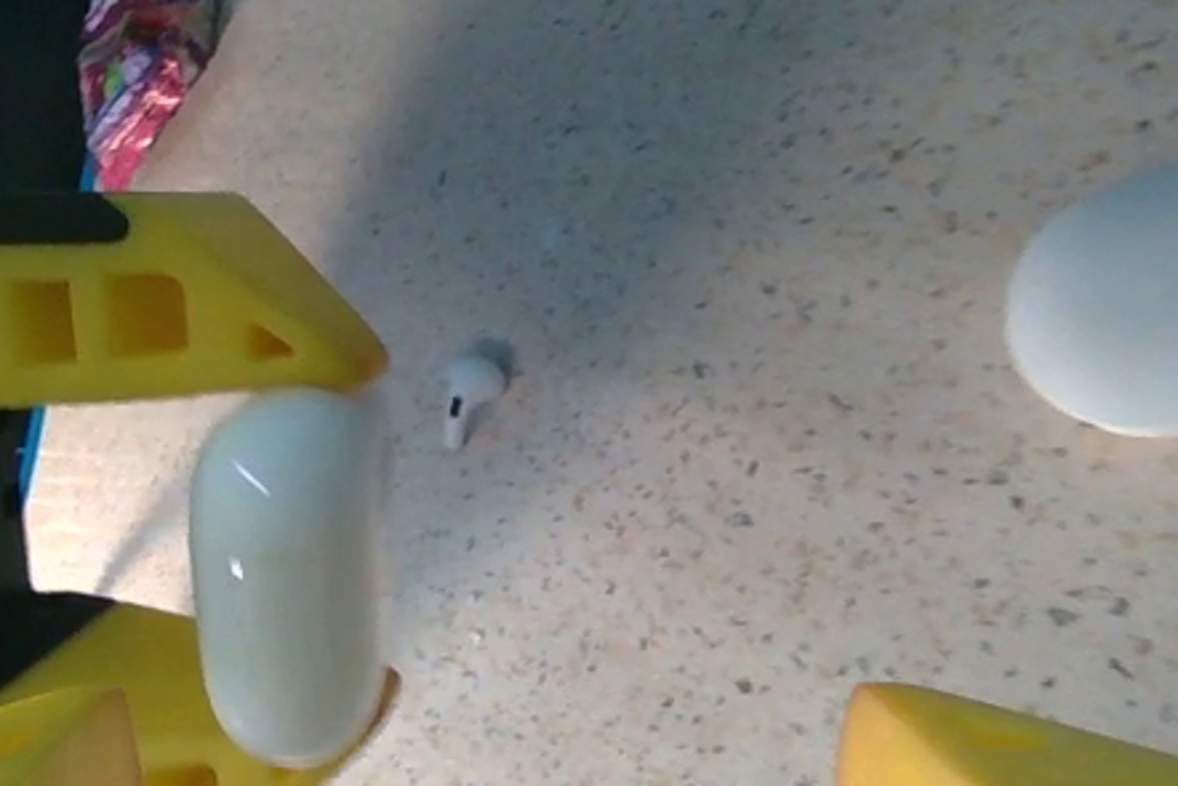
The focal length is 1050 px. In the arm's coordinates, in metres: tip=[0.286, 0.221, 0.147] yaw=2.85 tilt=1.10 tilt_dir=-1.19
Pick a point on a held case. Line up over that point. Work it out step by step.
Held case: at (289, 568)
Spot straight below the gripper: (1110, 706)
Gap right in the picture ~ -0.026 m
Gap up in the picture ~ 0.017 m
Picture right, in the arm's axes = (cos(yaw), sin(yaw)) = (cos(2.85), sin(2.85)) = (-0.958, 0.287)
Picture up, in the arm's axes = (-sin(yaw), cos(yaw)) = (-0.287, -0.958)
Move = gap right * picture right + gap up * picture up = -0.026 * (-0.958, 0.287) + 0.017 * (-0.287, -0.958) = (0.020, -0.024) m
Goal = tip + move = (0.286, 0.221) + (0.020, -0.024) = (0.306, 0.197) m
Distance to move = sqrt(0.020**2 + (-0.024)**2) = 0.031 m
Lined up to begin with (within 0.02 m)? 0.031 >= 0.02, so no
